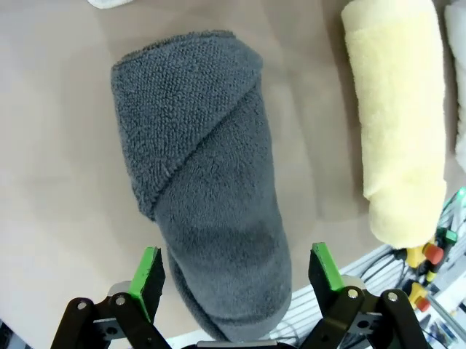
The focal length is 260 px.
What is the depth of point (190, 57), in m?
0.105
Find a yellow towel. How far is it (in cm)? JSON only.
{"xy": [397, 123], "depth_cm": 16.1}
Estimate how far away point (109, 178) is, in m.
0.186
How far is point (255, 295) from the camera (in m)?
0.160
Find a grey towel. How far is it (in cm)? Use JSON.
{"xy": [204, 204], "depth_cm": 13.2}
